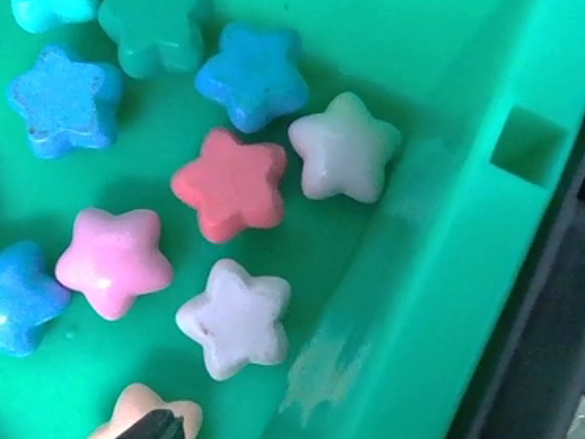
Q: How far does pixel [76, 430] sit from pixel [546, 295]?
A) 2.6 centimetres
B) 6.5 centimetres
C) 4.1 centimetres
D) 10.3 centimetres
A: D
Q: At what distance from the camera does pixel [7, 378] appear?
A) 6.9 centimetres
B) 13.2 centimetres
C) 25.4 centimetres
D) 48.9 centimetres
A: B
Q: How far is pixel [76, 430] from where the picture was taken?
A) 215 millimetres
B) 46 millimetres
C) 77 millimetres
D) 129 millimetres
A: D
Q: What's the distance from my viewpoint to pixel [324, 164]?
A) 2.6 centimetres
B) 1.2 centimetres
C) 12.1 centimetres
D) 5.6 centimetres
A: C
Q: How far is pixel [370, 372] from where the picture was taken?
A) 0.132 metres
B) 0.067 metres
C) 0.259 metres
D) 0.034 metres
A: B
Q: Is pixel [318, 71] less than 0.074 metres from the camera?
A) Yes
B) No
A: B
